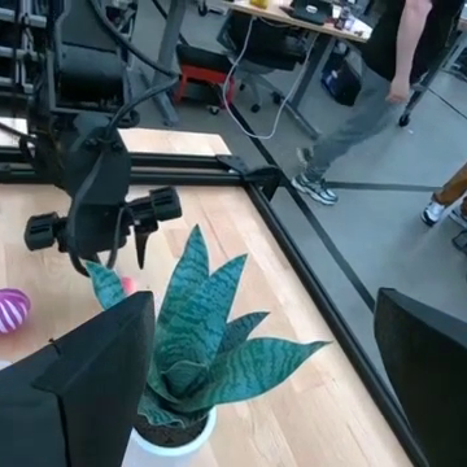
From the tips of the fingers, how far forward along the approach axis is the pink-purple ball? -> about 12.0 in
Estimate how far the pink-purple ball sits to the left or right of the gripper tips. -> left: 10.1 in
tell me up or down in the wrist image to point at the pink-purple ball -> down
